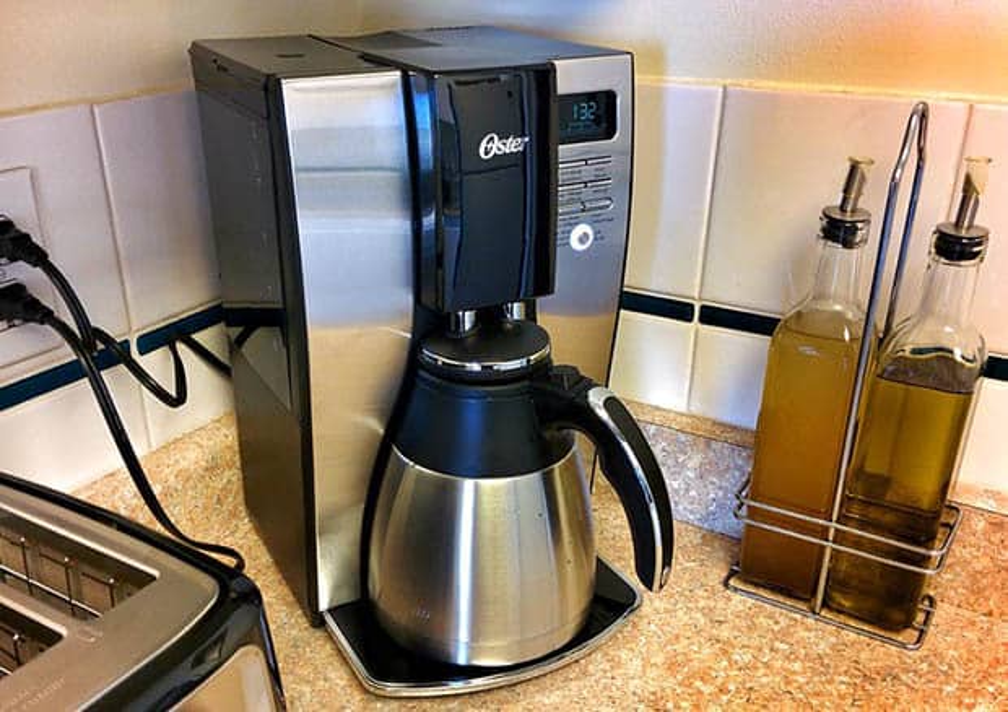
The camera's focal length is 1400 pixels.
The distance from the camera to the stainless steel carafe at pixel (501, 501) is 76.1 centimeters.
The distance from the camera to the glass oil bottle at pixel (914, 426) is 80.9 centimeters.
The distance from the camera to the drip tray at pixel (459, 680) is 78.5 centimeters.
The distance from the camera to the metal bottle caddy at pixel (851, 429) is 80.9 centimeters.
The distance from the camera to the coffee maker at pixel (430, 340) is 77.5 centimeters.
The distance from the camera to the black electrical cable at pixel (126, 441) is 84.4 centimeters.
